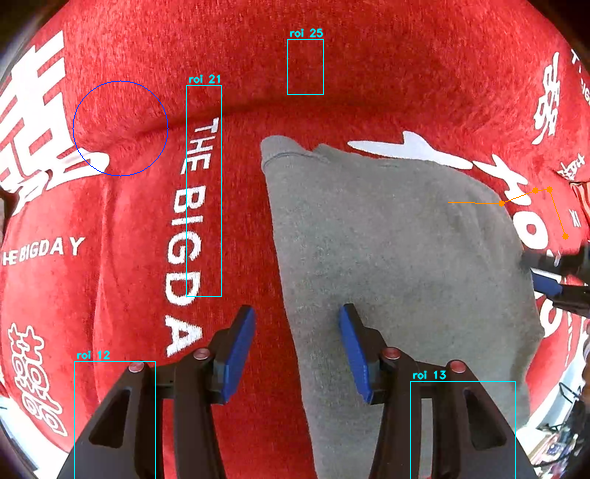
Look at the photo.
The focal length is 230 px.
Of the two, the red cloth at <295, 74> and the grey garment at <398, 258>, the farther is the red cloth.
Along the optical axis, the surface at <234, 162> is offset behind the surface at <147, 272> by 42 millimetres.
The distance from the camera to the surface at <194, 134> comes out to 233 millimetres.
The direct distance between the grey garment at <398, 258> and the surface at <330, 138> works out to 166 millimetres.
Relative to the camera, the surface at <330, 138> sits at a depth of 232 millimetres.
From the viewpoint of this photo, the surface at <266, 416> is 137 millimetres away.
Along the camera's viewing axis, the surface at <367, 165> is 170 millimetres out.
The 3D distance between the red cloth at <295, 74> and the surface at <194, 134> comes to 141 millimetres.
